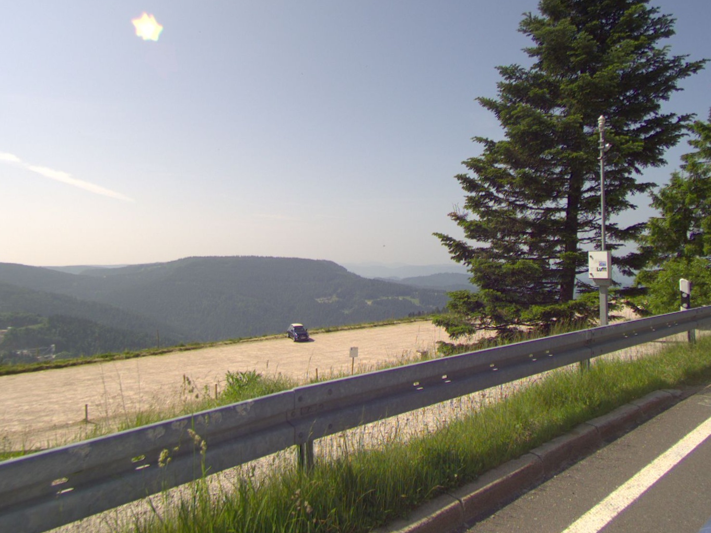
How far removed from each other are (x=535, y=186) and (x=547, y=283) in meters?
2.99

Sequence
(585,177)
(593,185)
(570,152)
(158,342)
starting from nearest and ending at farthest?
(570,152), (593,185), (585,177), (158,342)

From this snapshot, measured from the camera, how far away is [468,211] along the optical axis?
54.4 feet

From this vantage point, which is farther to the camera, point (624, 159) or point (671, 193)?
point (671, 193)

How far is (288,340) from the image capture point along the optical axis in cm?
5399

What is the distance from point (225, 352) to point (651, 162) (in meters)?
39.9

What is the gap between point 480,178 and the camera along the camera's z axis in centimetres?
1571

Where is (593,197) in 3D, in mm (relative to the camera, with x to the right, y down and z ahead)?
(6359, -1779, 14354)

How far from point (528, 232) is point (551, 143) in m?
3.33

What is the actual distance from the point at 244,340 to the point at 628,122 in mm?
43720

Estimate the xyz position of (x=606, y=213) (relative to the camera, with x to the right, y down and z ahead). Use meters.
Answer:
(6.63, -1.35, 14.26)

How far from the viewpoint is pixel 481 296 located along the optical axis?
16.5 m

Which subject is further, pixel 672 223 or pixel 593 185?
pixel 672 223

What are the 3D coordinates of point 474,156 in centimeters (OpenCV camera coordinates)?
(405, -366, 1812)

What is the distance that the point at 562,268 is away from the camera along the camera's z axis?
50.6 feet

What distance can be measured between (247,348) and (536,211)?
37.8m

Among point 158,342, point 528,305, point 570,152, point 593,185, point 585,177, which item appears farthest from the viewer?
point 158,342

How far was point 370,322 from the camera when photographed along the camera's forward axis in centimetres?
6372

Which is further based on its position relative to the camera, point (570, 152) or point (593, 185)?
point (593, 185)

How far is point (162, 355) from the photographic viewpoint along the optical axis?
46405mm

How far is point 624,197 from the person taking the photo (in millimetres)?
16452

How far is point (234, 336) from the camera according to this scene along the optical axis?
2112 inches

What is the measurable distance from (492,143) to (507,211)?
8.28 feet
